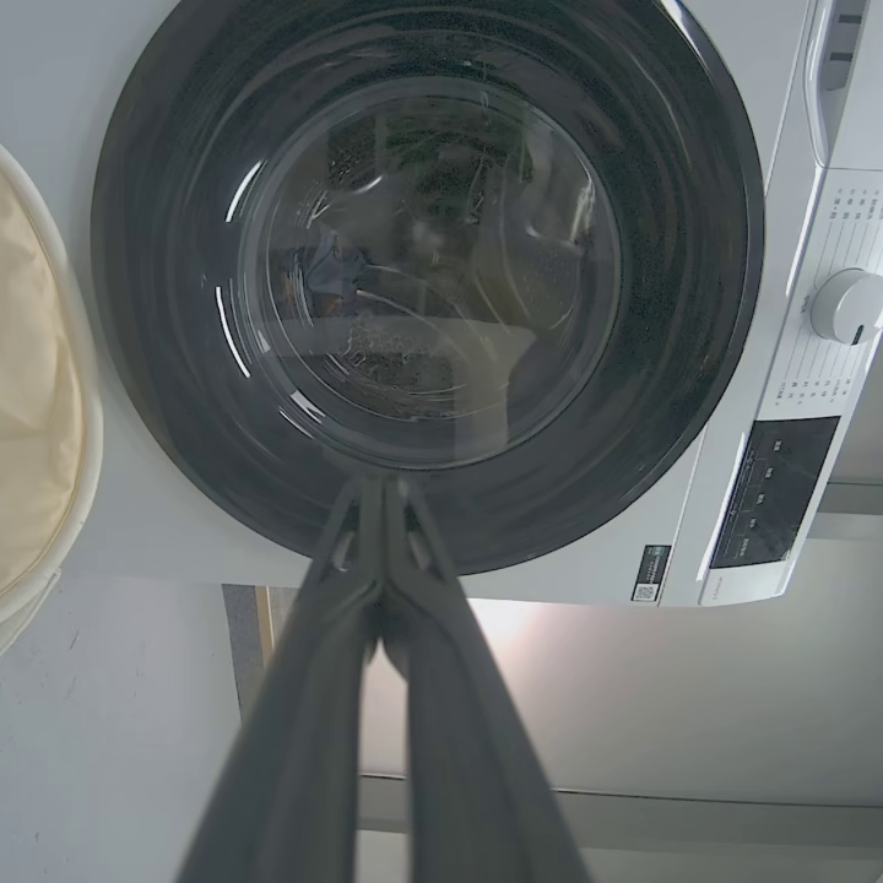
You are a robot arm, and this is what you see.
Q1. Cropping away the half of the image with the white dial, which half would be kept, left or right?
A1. left

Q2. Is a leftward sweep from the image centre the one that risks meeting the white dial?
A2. no

